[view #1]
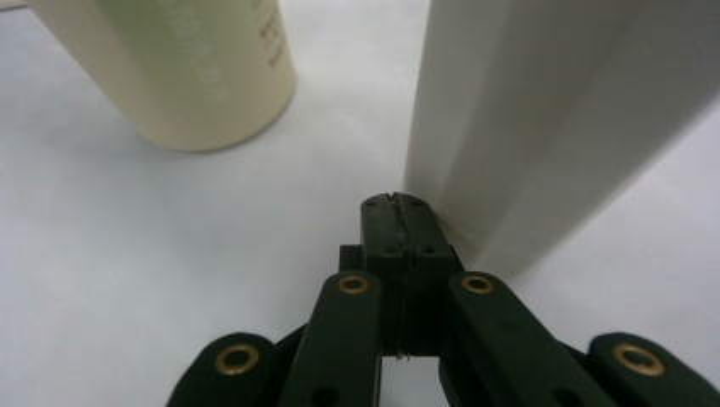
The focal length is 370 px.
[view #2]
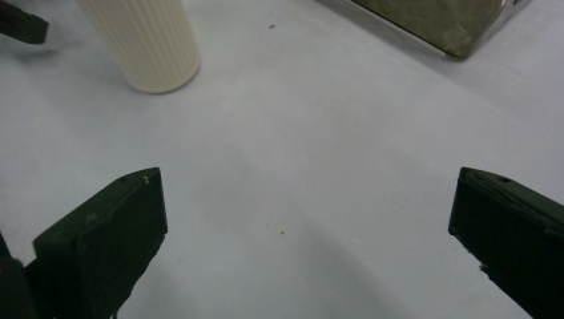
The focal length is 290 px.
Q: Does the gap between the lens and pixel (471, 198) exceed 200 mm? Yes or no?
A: no
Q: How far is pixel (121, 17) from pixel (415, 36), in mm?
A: 212 mm
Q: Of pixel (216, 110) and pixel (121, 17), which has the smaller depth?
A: pixel (121, 17)
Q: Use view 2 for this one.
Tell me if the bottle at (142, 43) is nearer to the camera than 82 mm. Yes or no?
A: no
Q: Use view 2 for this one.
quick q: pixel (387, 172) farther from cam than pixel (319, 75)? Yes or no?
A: no
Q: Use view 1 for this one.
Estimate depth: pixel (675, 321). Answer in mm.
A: 119 mm
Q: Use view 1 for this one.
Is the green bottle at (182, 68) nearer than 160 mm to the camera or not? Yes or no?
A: yes
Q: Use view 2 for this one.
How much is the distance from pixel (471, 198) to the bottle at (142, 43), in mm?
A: 188 mm
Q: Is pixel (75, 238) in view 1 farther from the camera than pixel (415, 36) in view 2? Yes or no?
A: no
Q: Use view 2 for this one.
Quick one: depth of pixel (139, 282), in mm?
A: 150 mm
